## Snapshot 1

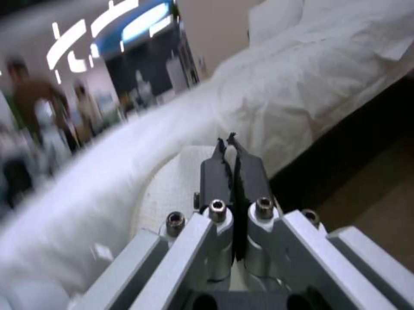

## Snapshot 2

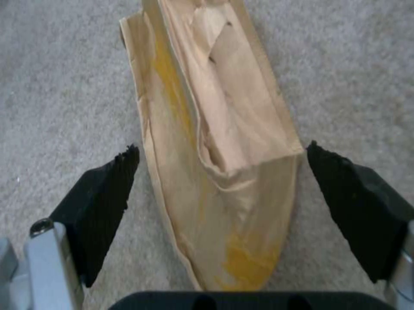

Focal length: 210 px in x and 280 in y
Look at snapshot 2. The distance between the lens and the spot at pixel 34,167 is 18.7 centimetres.
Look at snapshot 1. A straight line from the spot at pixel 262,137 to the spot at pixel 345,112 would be 32.8 centimetres long.
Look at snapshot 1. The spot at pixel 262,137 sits 61.7 centimetres from the camera.
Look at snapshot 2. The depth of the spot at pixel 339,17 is 14.5 centimetres.
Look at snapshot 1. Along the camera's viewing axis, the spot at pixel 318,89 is 66.0 centimetres out.
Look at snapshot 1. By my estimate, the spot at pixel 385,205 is 86.1 centimetres from the camera.
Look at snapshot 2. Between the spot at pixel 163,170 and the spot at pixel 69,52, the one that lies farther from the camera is the spot at pixel 69,52.
